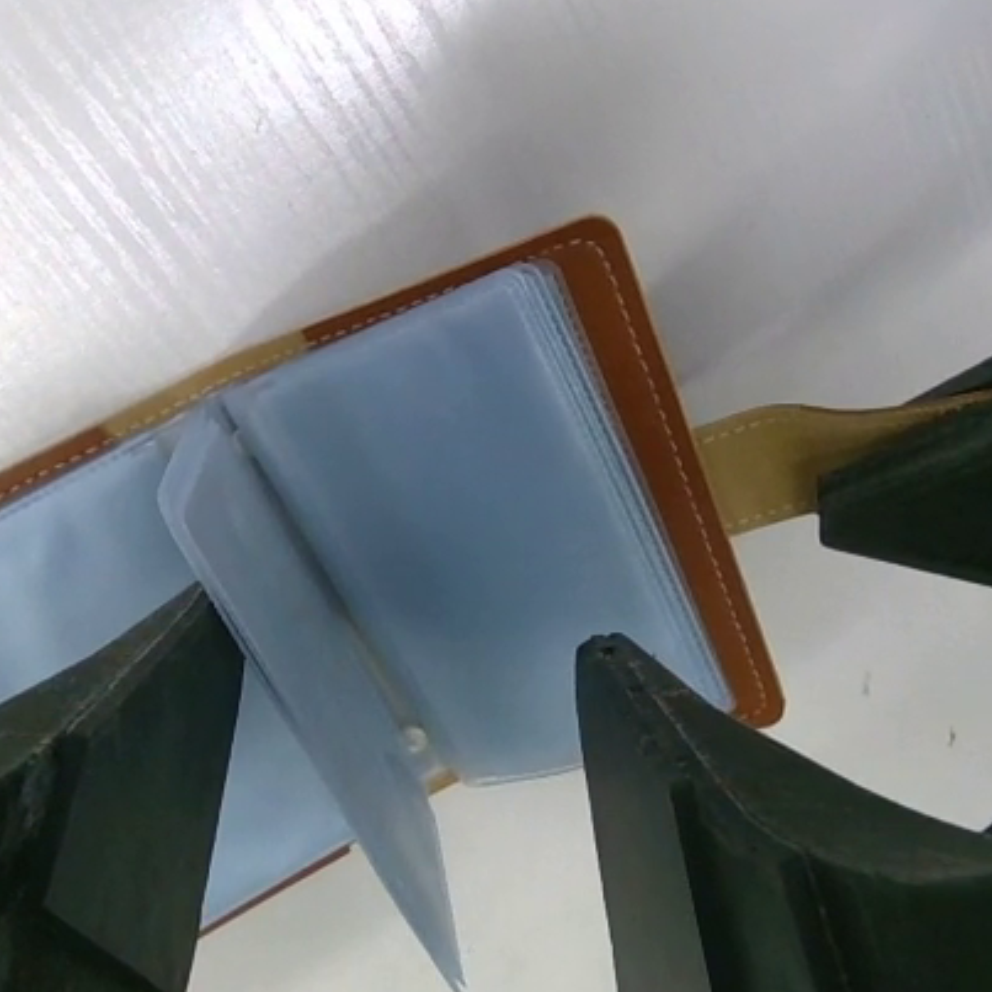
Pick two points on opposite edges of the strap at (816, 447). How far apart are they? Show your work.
Actual size ≈ 4.4 cm
Opposite edges: (711, 483), (986, 391)
Apparent size = √((986 - 711)² + (483 - 391)²) = 290 px
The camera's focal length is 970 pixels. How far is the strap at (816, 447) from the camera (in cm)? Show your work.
Distance from the camera = focal length · actual size / apparent size = 970 · 4.4 / 290 = 14.7 cm
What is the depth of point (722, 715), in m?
0.10
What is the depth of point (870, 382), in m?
0.22
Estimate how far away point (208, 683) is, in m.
0.13
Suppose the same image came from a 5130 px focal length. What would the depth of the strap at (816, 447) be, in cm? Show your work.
Distance from the camera = focal length · actual size / apparent size = 5130 · 4.4 / 290 = 77.8 cm
